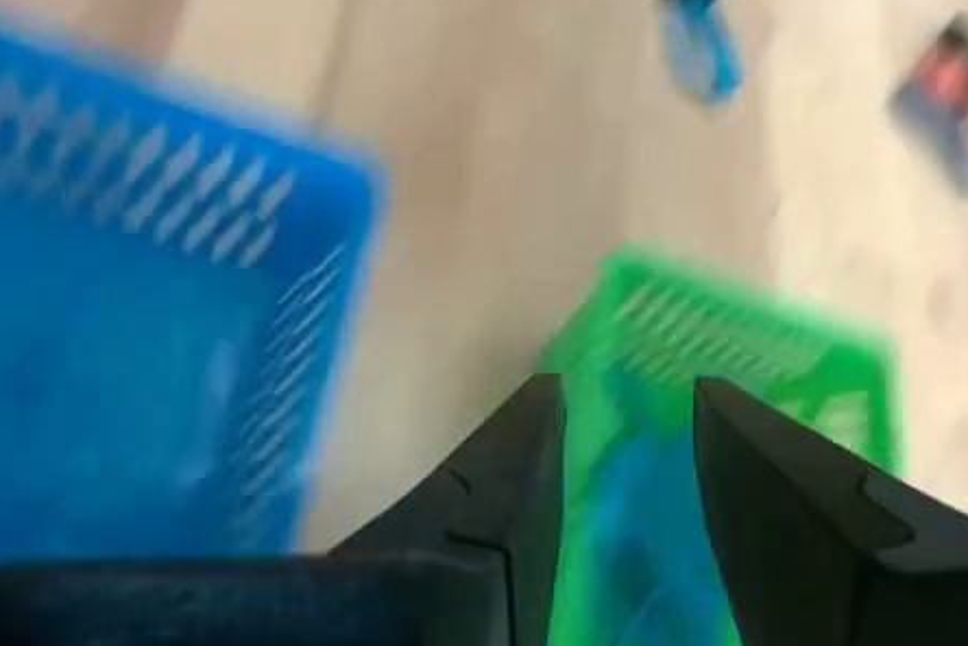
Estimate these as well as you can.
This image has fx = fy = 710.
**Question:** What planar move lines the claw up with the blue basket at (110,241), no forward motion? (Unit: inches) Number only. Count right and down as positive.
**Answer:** (-4.9, -0.1)

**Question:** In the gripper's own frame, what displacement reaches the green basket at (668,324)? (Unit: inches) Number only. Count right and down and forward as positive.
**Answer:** (0.9, 1.4, 4.1)

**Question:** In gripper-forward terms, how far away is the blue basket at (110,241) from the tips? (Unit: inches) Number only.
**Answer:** 2.9

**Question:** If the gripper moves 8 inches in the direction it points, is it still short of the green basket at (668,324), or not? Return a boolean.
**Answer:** False

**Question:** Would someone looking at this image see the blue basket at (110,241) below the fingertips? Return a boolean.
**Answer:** False

